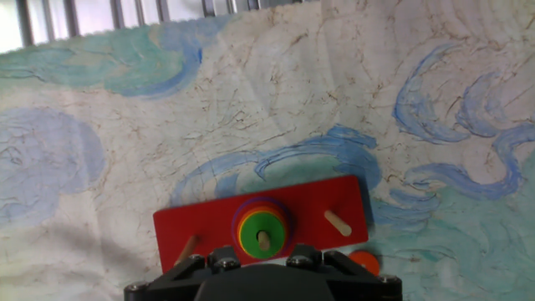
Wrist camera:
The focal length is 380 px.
Seen from the camera, does reaching the green disc seen at (262, 221) from its left put the hand between the orange disc seen at (369, 258) and the green disc seen at (262, 221)? no
To nest the green disc seen at (262, 221) onto the orange disc seen at (369, 258), which horizontal direction must the green disc seen at (262, 221) move as the camera sees it: left or right? right
